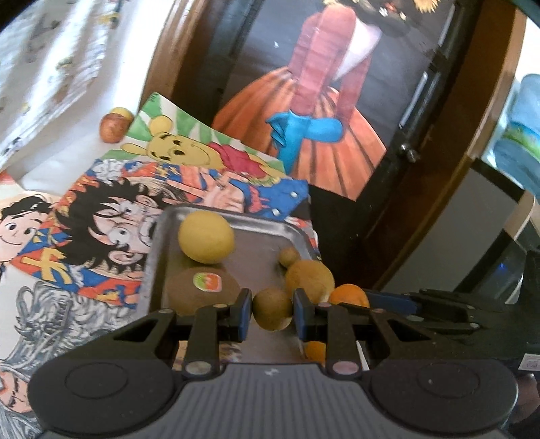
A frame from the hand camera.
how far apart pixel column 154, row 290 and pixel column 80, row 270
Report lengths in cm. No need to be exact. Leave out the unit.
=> 8
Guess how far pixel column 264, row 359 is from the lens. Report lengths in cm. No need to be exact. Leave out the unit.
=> 20
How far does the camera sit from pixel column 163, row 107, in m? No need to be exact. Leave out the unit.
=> 0.48
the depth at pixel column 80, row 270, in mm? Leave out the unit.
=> 188
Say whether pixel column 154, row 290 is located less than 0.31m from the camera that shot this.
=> Yes.
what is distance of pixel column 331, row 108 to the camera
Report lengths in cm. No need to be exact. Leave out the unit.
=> 73
